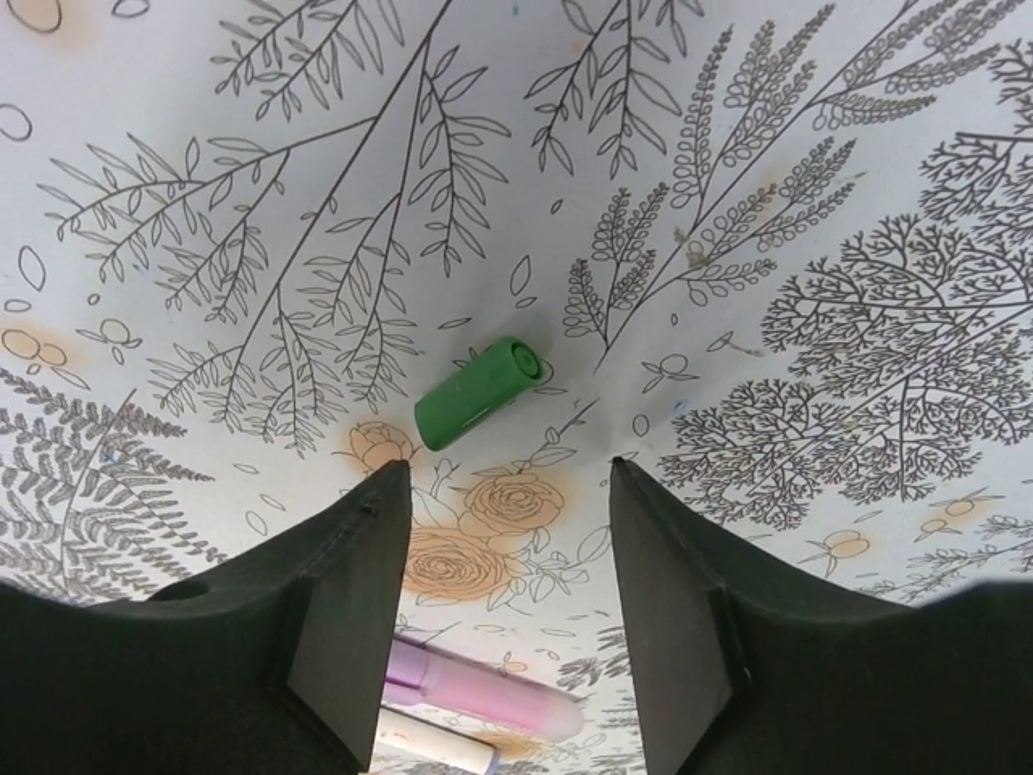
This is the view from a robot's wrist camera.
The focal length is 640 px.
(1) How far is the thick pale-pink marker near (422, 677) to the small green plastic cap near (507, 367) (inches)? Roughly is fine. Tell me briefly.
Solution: It comes to 6 inches.
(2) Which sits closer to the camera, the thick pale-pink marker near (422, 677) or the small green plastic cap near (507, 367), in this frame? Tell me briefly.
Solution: The small green plastic cap is the nearer one.
